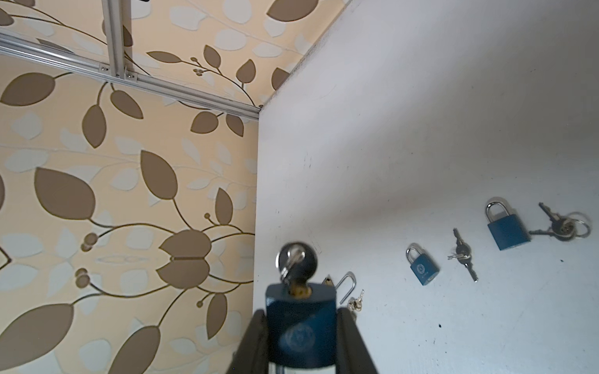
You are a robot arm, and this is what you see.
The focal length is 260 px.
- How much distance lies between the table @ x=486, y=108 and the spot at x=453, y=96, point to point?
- 41 mm
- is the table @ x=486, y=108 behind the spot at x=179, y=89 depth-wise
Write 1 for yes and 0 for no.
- 0
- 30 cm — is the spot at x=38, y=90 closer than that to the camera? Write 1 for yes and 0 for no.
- 0
